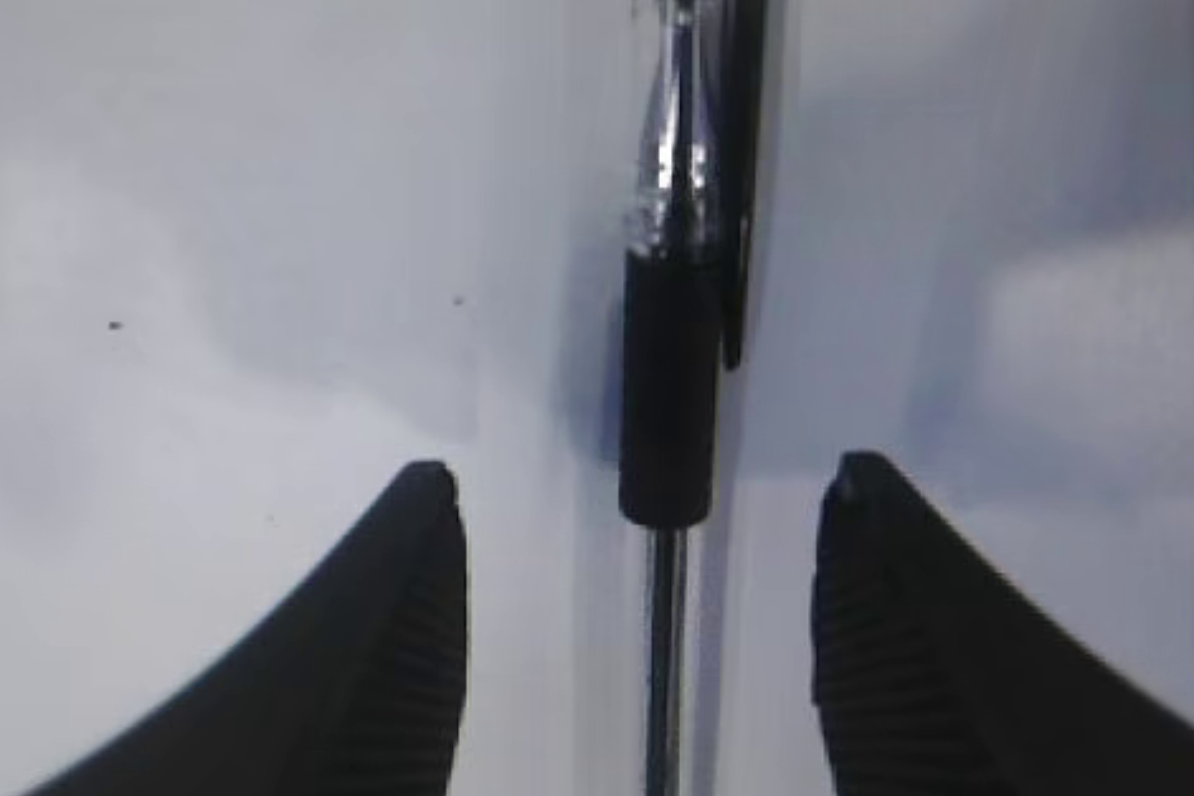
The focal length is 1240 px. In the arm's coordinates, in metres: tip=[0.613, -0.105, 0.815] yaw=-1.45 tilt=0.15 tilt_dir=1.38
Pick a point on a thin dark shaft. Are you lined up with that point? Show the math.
Thin dark shaft: pixel (670, 546)
Going straight down, the gripper lands at: (642, 443)
Gap right in the picture ≈ 0.002 m
Gap up in the picture ≈ -0.015 m
Picture right, in the arm's axes = (cos(yaw), sin(yaw)) = (cos(-1.45), sin(-1.45)) = (0.121, -0.993)
Picture up, in the arm's axes = (-sin(yaw), cos(yaw)) = (0.993, 0.121)
Move = gap right × picture right + gap up × picture up = 0.002 × (0.121, -0.993) + (-0.015) × (0.993, 0.121) = (-0.015, -0.004) m
Target = tip + move = (0.613, -0.105) + (-0.015, -0.004) = (0.598, -0.109) m
Distance to move = √((-0.015)² + (-0.004)²) = 0.016 m
Lined up (within 0.02 m)? 0.016 < 0.02, so yes
